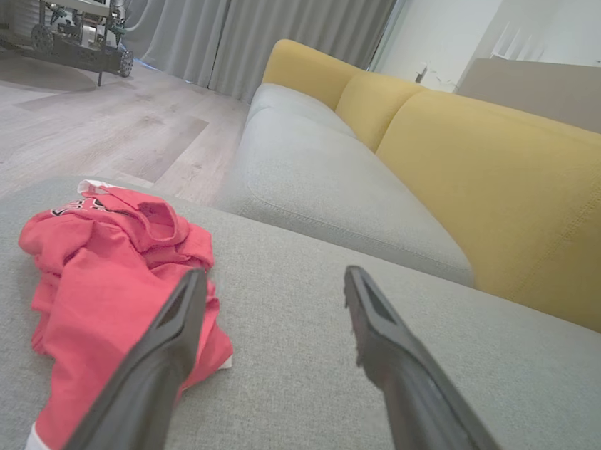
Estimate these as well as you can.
What is the distance between the camera and the spot at pixel (414, 248)? Use a full sentence. The depth of the spot at pixel (414, 248) is 72.4cm.
Work out which of the spot at pixel (110, 395) and the spot at pixel (41, 27) is closer to the camera. Use a full sentence. Checking the spot at pixel (110, 395) against the spot at pixel (41, 27), the one with less depth is the spot at pixel (110, 395).
In this picture, how far from the camera is the spot at pixel (335, 55)? Use a full sentence. The spot at pixel (335, 55) has a depth from the camera of 353.3cm.
Which has the larger depth value, the spot at pixel (142, 256) or the spot at pixel (1, 321)? Use a full sentence. As for the spot at pixel (142, 256) and the spot at pixel (1, 321), the farther away is the spot at pixel (142, 256).
In three-dimensional space, how far apart are the spot at pixel (335, 55) and the spot at pixel (142, 256)? Use a full sentence. The 3D distance between the spot at pixel (335, 55) and the spot at pixel (142, 256) comes to 370.3cm.
How far away from the viewer does the spot at pixel (346, 27) sit? Use a full sentence. Seen from the camera, the spot at pixel (346, 27) lies at a depth of 344.6cm.
need distance the spot at pixel (346, 27) to the spot at pixel (110, 395)
Use a full sentence. Measured in 3D, the distance from the spot at pixel (346, 27) to the spot at pixel (110, 395) is 391.5cm.
